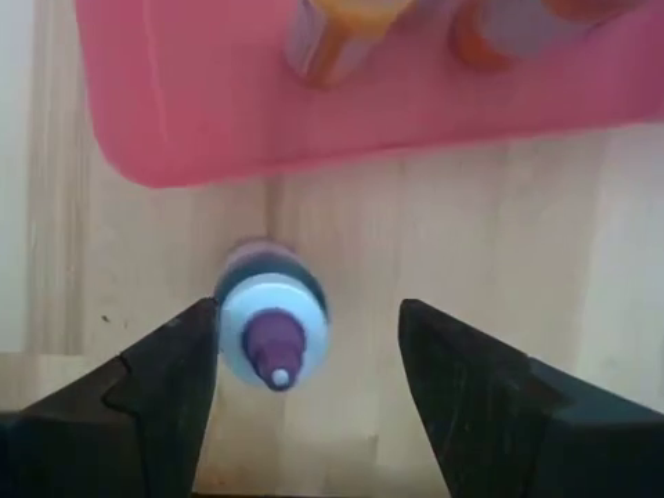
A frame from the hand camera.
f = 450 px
Depth aside, aligning with the orange-tipped bottle at pixel <506, 29> needs a move of 7.5 centimetres right and 7.4 centimetres up.
